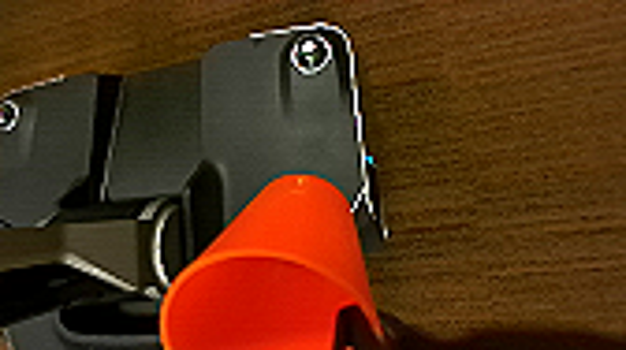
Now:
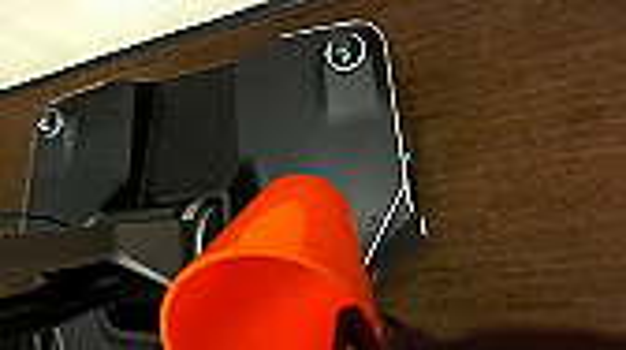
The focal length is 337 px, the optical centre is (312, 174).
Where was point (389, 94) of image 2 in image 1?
[352, 99]
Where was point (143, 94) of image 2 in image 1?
[106, 88]
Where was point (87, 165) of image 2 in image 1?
[44, 161]
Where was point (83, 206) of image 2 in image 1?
[38, 205]
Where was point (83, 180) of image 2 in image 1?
[40, 176]
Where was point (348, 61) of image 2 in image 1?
[313, 65]
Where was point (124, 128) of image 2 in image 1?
[85, 124]
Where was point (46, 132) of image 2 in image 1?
[2, 124]
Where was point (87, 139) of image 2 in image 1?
[45, 134]
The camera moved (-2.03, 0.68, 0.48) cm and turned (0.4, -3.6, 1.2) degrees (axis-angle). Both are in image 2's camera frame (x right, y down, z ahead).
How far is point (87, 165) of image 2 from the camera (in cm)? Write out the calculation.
Same point in image 1: (44, 161)
Lens distortion: small
Corrected for the turn = (44, 161) rotated by (-0.4, 3.6, -1.2) degrees = (77, 169)
Parallax in x = 77 − 87 = -10 px
Pixels from centre = 77 − 312 = -235 px
Depth = (focal length × move right − pixels from centre × move ahead) / parallax = (337 × (-2.03) − (-235) × 0.48) / (-10) = (-684.11 − (-112.8)) / (-10) = -571.31 / (-10) = 57.1 cm
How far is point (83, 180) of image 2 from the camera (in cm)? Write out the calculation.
Same point in image 1: (40, 176)
Lens distortion: small
Corrected for the turn = (40, 176) rotated by (-0.4, 3.6, -1.2) degrees = (73, 183)
Parallax in x = 73 − 83 = -10 px
Pixels from centre = 73 − 312 = -239 px
Depth = (focal length × move right − pixels from centre × move ahead) / parallax = (337 × (-2.03) − (-239) × 0.48) / (-10) = (-684.11 − (-114.72)) / (-10) = -569.39 / (-10) = 56.9 cm
